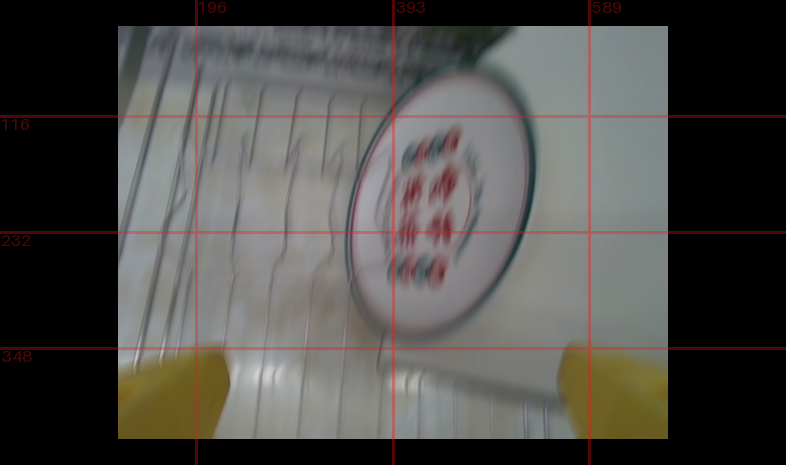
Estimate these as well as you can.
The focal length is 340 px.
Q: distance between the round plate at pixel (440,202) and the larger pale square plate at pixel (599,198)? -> Approximately 9.4 cm.
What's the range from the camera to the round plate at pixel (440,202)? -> Approximately 22.1 cm.
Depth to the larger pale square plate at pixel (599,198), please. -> Approximately 14.9 cm.
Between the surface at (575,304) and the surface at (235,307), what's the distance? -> Approximately 25.1 cm.
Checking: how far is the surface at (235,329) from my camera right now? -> Approximately 27.6 cm.
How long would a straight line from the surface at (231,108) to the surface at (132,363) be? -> Approximately 23.4 cm.
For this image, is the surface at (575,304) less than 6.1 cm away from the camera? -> No.
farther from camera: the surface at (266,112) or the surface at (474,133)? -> The surface at (266,112).
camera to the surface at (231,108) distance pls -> Approximately 32.0 cm.
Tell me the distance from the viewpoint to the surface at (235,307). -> Approximately 28.0 cm.
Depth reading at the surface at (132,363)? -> Approximately 26.0 cm.
